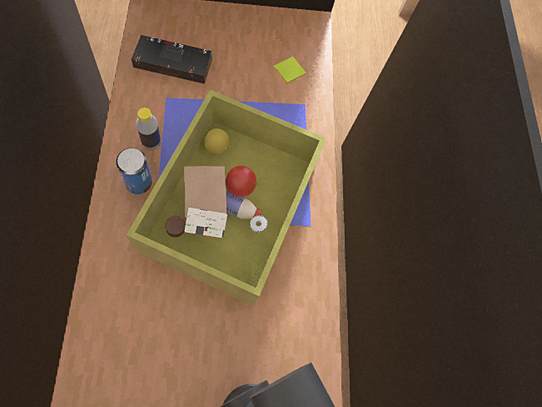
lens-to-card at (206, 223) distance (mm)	1024
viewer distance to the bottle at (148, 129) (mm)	1081
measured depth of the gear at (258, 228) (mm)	1075
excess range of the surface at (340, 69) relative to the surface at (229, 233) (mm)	1241
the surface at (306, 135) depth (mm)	1100
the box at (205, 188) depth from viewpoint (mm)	1040
